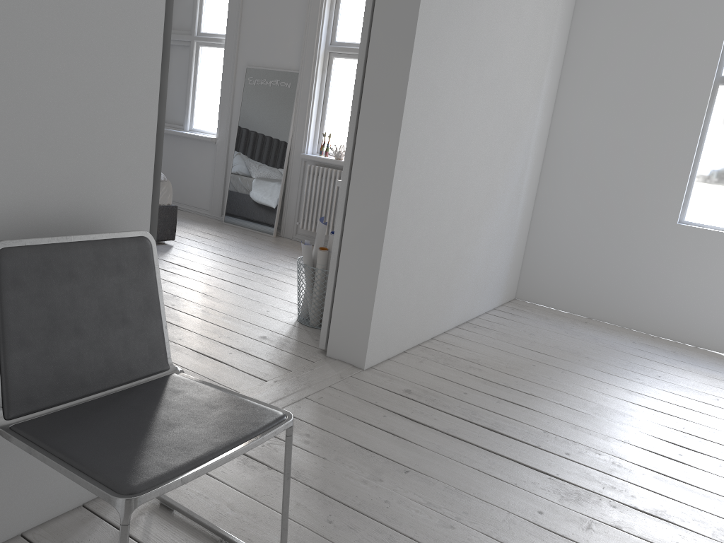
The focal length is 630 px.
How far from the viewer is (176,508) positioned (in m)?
1.76

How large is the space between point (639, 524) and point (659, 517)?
0.11 meters

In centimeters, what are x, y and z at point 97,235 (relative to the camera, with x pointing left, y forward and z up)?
(62, 146, 8)

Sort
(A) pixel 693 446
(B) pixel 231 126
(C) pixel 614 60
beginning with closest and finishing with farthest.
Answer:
(A) pixel 693 446, (C) pixel 614 60, (B) pixel 231 126

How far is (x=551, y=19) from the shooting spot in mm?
4129

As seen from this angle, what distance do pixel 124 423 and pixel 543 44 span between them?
12.2 feet

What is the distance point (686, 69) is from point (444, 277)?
2.24 m

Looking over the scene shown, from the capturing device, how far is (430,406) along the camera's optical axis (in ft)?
8.93

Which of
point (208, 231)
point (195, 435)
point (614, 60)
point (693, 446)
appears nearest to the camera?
point (195, 435)

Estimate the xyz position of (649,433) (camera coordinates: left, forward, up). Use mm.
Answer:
(-1273, 2776, -725)

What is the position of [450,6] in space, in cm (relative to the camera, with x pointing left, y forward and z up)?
(-41, 289, 121)

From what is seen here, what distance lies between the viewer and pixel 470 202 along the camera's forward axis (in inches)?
145

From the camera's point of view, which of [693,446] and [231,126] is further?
[231,126]

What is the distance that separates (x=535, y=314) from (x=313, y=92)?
9.29 feet

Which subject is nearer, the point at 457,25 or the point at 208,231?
the point at 457,25

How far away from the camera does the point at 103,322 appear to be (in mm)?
1463

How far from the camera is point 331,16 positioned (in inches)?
221

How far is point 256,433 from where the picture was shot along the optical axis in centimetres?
134

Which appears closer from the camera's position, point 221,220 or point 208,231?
point 208,231

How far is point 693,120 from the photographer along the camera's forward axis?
4.17 meters

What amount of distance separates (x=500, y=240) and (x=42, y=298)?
3.39 m

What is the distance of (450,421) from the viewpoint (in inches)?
103

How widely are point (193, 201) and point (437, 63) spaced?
171 inches
